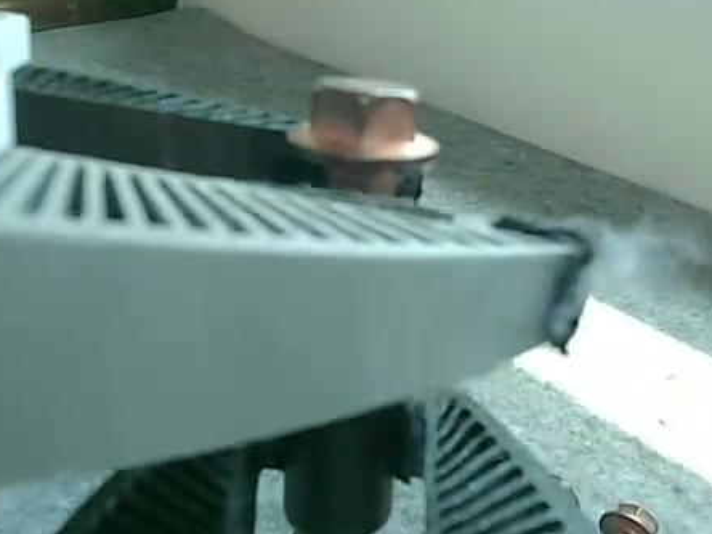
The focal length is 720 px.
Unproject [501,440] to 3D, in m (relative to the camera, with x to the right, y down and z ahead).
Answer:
(0.020, 0.024, 0.102)

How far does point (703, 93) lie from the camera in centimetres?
43.4

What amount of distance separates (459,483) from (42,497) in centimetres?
20.7

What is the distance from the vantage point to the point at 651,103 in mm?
457

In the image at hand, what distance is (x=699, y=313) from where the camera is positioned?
1.201 ft

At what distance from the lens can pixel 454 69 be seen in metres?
0.550

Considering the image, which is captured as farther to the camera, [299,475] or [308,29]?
[308,29]

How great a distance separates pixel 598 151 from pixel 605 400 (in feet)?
0.782

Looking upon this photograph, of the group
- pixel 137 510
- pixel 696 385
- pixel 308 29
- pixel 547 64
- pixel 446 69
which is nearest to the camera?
pixel 137 510

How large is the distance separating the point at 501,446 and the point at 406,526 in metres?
0.166

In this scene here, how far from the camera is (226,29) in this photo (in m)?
0.693

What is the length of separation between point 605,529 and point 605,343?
112 millimetres

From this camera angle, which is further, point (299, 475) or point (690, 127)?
point (690, 127)

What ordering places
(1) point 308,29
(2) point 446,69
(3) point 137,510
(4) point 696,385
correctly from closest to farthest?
(3) point 137,510 → (4) point 696,385 → (2) point 446,69 → (1) point 308,29

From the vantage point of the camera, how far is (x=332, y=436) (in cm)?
11.3

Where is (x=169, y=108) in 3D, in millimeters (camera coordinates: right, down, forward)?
(-27, -23, 104)

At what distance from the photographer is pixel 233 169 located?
0.354 feet

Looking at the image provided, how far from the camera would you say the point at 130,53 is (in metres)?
0.625

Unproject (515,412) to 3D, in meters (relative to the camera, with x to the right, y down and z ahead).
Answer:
(0.066, 0.060, 0.300)

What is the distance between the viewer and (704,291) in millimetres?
383

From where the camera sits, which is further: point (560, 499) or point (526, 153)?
point (526, 153)

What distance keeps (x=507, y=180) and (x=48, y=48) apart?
0.409m

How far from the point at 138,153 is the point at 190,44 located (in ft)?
1.956
